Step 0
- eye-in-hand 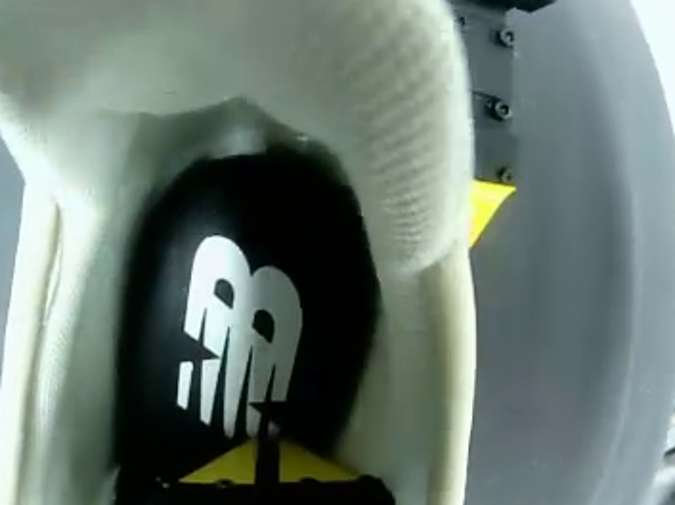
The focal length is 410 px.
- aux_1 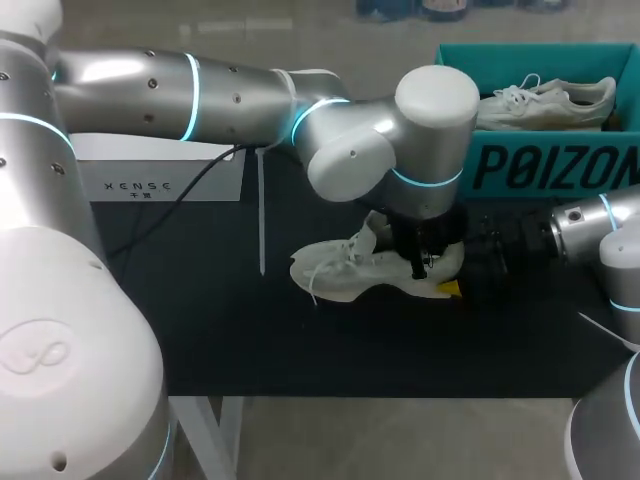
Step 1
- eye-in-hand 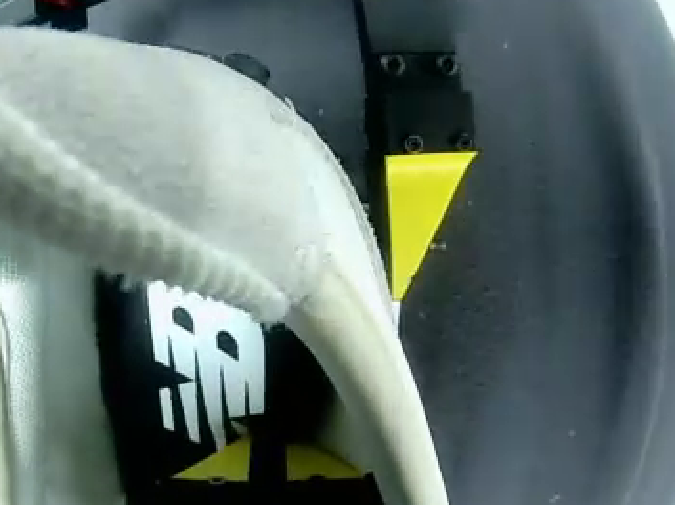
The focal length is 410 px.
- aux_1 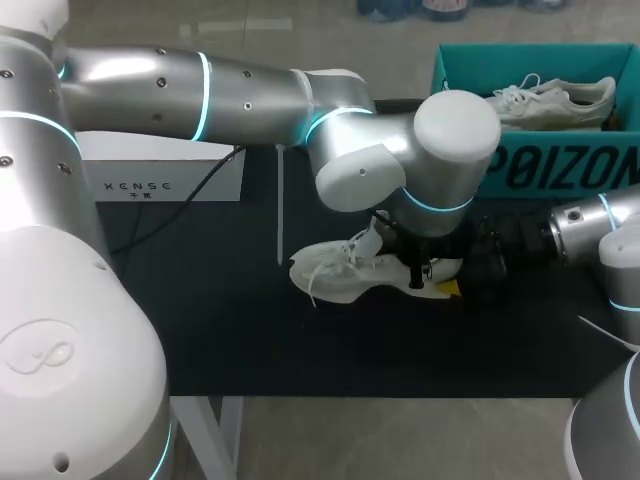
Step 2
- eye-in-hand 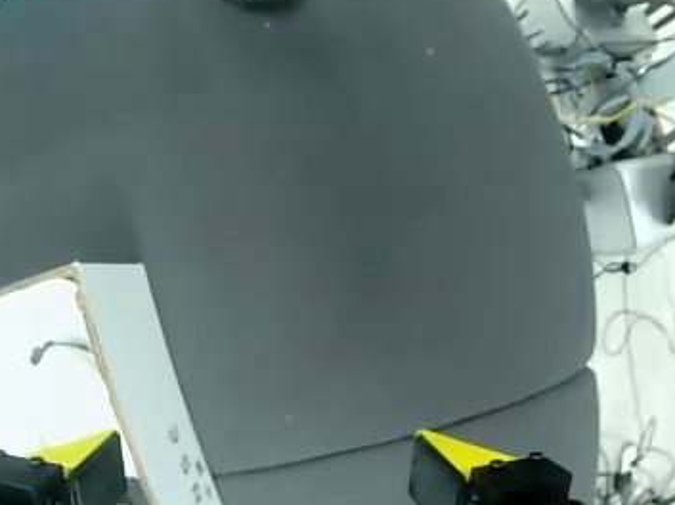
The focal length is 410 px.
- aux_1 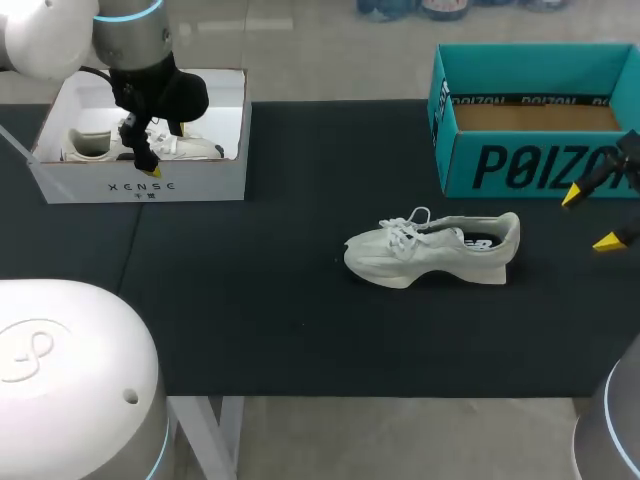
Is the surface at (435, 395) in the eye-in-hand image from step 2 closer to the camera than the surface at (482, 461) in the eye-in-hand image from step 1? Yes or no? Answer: no
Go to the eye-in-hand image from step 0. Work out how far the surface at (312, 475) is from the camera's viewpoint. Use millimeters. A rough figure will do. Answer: 86 millimetres
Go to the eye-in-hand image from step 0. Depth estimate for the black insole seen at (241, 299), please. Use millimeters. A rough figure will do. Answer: 94 millimetres
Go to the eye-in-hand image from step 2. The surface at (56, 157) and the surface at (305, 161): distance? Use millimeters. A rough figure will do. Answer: 227 millimetres
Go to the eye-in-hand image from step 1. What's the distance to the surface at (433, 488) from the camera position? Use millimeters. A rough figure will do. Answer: 68 millimetres
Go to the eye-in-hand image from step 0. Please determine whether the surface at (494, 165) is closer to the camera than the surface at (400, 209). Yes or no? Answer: no
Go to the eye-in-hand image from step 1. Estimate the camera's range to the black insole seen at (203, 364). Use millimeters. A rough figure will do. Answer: 90 millimetres
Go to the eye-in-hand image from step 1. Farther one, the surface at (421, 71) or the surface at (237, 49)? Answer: the surface at (237, 49)
